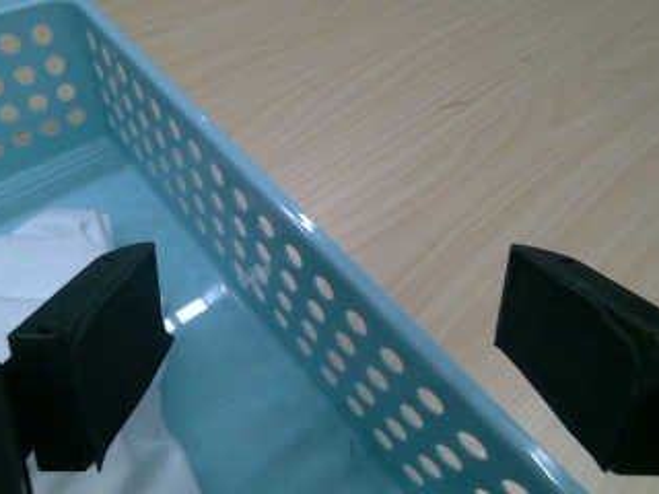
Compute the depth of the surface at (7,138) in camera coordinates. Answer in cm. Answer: 21.8
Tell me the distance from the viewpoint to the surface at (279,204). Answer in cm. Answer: 14.3
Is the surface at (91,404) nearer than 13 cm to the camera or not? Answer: yep
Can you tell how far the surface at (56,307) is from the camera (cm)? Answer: 6.8
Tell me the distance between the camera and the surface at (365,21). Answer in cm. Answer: 36.9
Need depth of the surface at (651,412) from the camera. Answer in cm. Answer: 6.9
